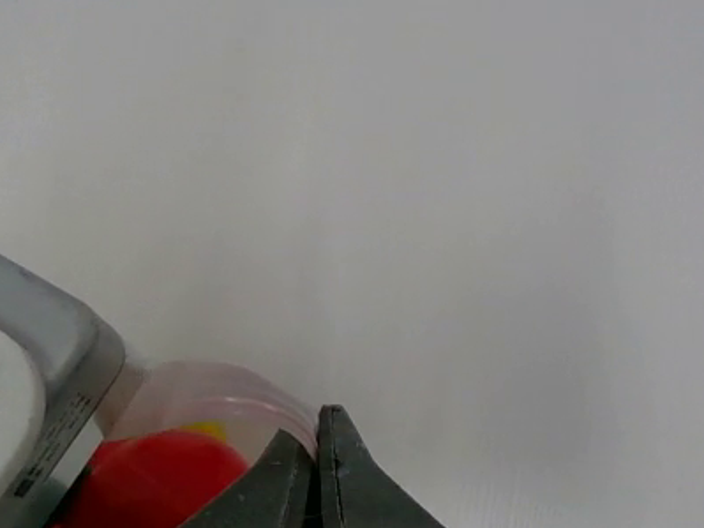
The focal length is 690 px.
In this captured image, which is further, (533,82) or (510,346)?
(533,82)

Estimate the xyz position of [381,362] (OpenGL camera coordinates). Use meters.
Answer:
(0.018, -0.061, -0.423)

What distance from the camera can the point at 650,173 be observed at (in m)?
0.464

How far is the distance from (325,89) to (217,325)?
0.178 metres

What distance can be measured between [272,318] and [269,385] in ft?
0.146

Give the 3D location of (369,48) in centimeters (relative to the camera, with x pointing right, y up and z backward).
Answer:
(1.2, 14.8, -49.3)

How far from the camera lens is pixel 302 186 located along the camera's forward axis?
46.0 centimetres

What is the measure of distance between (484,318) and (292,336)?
0.120 metres

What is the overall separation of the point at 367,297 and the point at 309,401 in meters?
0.075

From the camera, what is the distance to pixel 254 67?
19.20 inches

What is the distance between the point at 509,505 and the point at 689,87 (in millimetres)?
307

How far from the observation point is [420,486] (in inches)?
15.80

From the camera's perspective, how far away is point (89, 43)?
0.494 metres

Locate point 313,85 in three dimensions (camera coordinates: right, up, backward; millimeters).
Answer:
(-27, 121, -483)

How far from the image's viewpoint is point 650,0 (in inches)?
19.93

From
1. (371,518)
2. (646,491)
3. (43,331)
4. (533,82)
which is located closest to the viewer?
(371,518)

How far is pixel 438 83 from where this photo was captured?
484 mm

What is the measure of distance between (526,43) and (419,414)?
268 millimetres

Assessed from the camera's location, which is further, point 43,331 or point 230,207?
point 230,207

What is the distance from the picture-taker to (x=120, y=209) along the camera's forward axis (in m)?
0.455

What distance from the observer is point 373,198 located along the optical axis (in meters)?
0.457

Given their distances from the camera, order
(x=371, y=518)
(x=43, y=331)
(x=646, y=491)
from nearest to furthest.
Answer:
(x=371, y=518)
(x=43, y=331)
(x=646, y=491)

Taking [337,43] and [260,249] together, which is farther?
[337,43]
